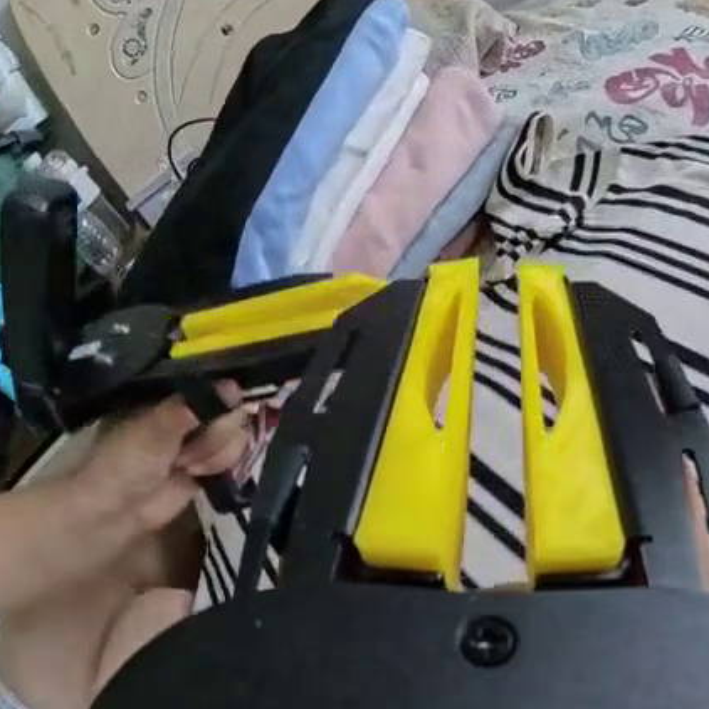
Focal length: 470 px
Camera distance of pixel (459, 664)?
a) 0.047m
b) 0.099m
a) 0.047m
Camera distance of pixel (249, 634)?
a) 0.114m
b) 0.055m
b) 0.055m
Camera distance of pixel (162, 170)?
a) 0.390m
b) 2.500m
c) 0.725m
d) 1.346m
d) 1.346m
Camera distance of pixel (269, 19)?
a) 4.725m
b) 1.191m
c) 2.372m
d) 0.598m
b) 1.191m
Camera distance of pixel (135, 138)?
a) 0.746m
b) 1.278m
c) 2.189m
b) 1.278m
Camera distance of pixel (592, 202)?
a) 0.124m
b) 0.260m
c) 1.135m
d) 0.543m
d) 0.543m
